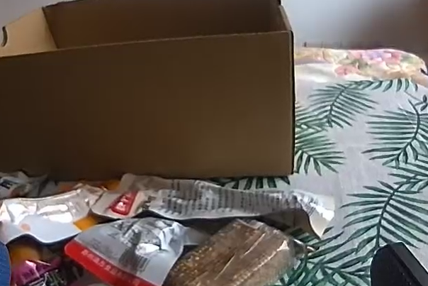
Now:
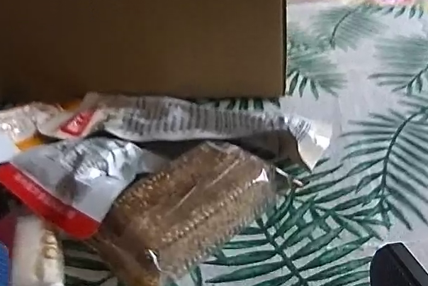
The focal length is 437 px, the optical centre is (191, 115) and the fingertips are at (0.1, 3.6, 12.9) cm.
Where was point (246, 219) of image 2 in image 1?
[272, 279]
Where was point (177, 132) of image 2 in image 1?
[211, 211]
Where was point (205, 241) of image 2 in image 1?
out of view
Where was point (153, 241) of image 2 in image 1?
out of view
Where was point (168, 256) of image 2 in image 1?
out of view
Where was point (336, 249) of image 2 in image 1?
out of view
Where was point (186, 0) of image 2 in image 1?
[213, 99]
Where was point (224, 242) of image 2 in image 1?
out of view
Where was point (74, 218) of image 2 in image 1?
[139, 285]
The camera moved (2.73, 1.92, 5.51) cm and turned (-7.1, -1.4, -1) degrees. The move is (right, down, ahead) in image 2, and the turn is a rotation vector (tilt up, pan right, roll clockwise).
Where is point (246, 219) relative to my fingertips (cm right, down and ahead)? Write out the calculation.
Match in image 1: (272, 279)
Lens distortion: too large to triangulate
Estimated depth: about 19.7 cm
Right of the camera = (x - centre x) * depth / focal length = (246 - 191) * 19.7 / 437 = 2.5 cm
Down from the camera = (y - centre y) * depth / focal length = (219 - 115) * 19.7 / 437 = 4.7 cm
From the fingertips = (right, down, depth) - fingertips = (2.5, 4.7, 19.7) - (0.1, 3.6, 12.9) = (2.4, 1.1, 6.8) cm
Is that point where the fingertips would close? no
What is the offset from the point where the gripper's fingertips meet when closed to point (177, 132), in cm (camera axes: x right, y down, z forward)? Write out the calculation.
Match in image 1: (211, 211)
Lens distortion: small
Corrected for the turn = (211, 211) rotated by (7.1, 1.4, 1) degrees = (220, 156)
Disparity in x = 220 - 177 = 43 px
Pixels from centre = 220 - 191 = 29 px
Depth = (focal length * move right - pixels from centre * move ahead) / disparity = (437 * 2.73 - 29 * 5.51) / 43 = (1193.01 - 159.79) / 43 = 1033.22 / 43 = 24.0 cm
Right of the camera = (x - centre x) * depth / focal length = (177 - 191) * 24.0 / 437 = -0.8 cm
Down from the camera = (y - centre y) * depth / focal length = (132 - 115) * 24.0 / 437 = 0.9 cm
From the fingertips = (right, down, depth) - fingertips = (-0.8, 0.9, 24.0) - (0.1, 3.6, 12.9) = (-0.9, -2.7, 11.1) cm
Is that point where the fingertips would close? no
